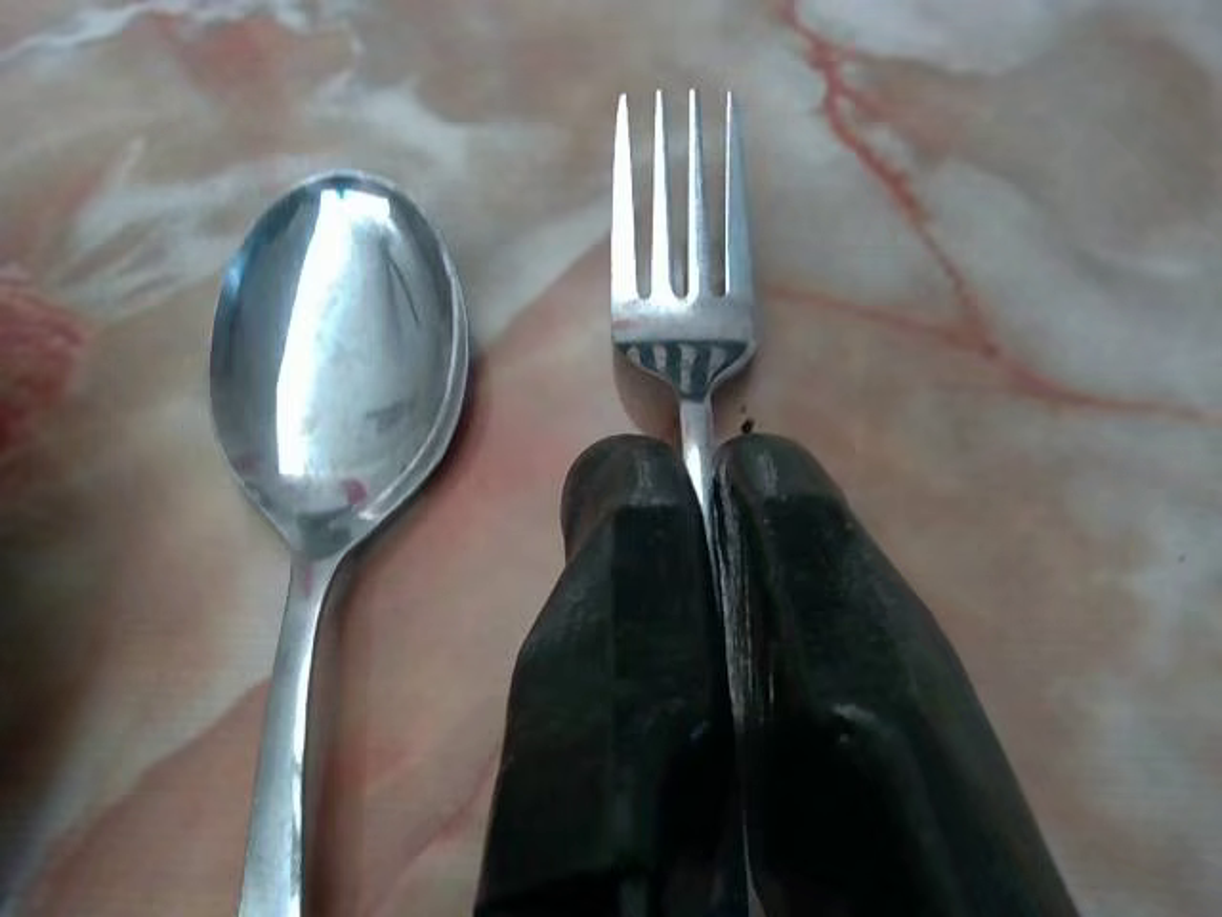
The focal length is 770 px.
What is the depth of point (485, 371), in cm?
11.9
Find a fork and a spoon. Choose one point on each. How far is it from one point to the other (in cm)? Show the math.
Fork: pixel (694, 335), depth ≈ 11.9 cm
Spoon: pixel (340, 354), depth ≈ 10.5 cm
Gap across the image ≈ 5.0 cm
Depth gap = 11.9 - 10.5 = 1.4 cm
Total distance = √(gap across the image² + depth gap²) = √(5.0² + 1.4²) = 5.2 cm
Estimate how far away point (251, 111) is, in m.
0.16
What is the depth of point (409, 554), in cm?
10.7
